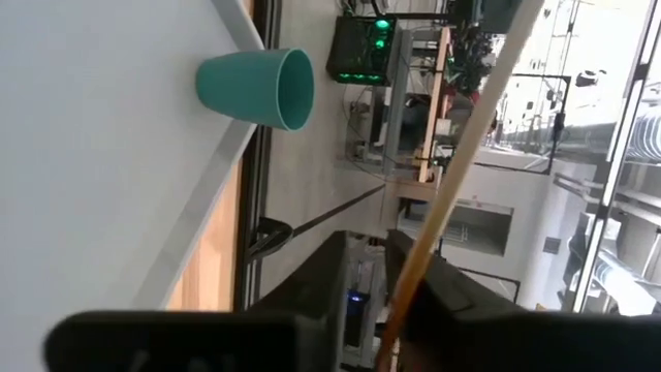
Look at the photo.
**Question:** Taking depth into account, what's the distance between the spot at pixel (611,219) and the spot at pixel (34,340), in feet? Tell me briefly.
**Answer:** It comes to 14.9 ft.

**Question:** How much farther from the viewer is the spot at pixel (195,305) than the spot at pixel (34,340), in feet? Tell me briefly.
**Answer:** About 0.6 ft further away.

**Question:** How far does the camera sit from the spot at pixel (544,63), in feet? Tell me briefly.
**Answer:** Approximately 11.3 ft.

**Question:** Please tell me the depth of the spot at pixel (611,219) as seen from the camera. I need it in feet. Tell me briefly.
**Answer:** The camera is 11.5 ft from the spot at pixel (611,219).

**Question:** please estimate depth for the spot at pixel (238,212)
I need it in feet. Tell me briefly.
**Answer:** Roughly 1.5 ft from the viewpoint.

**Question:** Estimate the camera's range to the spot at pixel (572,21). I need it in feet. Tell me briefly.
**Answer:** Around 10.9 ft.

